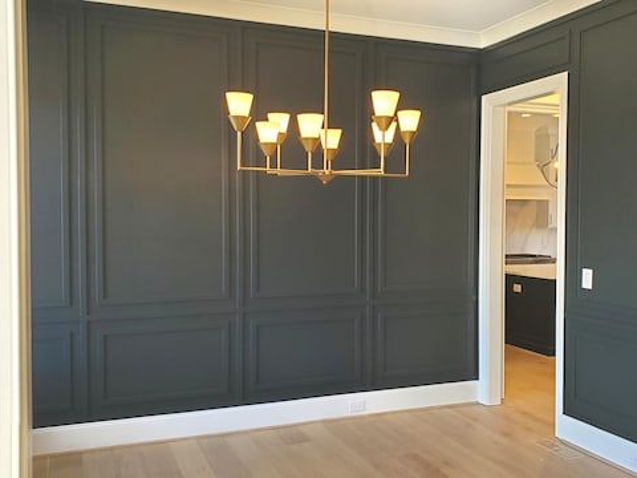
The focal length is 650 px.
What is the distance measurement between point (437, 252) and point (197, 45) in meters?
2.40

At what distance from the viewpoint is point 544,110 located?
21.4 ft

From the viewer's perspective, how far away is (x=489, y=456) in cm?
411

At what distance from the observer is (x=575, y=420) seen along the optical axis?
4.25 m

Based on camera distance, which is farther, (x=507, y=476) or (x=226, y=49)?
(x=226, y=49)

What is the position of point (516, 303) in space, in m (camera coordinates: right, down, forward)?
(2.33, 0.76, 7.46)

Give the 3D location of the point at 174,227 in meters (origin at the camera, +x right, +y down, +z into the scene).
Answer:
(-0.98, -0.08, 4.48)

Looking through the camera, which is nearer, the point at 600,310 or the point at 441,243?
the point at 600,310

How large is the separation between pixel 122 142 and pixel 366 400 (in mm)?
2596

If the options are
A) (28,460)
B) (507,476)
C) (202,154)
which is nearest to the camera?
(28,460)

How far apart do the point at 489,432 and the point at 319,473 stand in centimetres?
140

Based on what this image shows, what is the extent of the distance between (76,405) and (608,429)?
343cm

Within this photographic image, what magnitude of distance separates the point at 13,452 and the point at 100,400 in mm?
3886

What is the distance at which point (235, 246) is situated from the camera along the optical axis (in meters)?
4.62

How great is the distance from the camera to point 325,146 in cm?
352

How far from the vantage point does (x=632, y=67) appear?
12.4 ft

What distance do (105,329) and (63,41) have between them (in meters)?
1.88

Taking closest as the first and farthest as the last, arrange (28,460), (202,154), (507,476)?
(28,460) → (507,476) → (202,154)

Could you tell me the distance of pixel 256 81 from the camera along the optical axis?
15.2 feet

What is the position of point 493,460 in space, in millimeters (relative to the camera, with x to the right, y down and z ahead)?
(1107, 1401, 4040)

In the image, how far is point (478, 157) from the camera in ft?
17.2

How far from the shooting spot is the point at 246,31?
459cm
